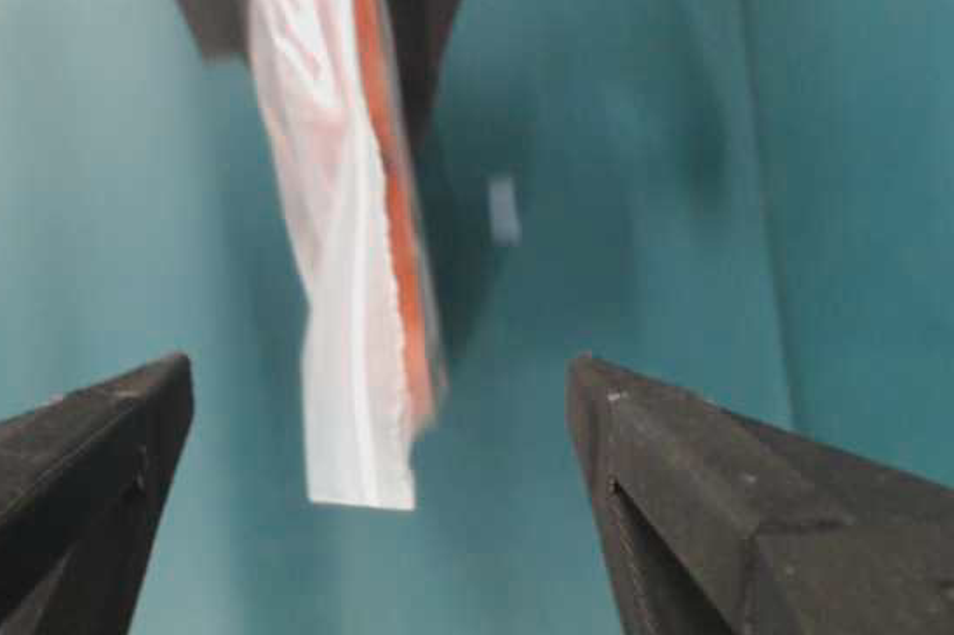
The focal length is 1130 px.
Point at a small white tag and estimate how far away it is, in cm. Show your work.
Position in the image: (503, 192)
Edges: (498, 177), (508, 244)
Size in the image = √((508 - 498)² + (244 - 177)²) = 68 px
Real size ≈ 2.2 cm
Depth = focal length × real size / size in the image = 1130 × 2.2 / 68 = 36.6 cm
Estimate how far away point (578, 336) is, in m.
0.37
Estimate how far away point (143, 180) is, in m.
0.37
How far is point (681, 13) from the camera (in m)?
0.37
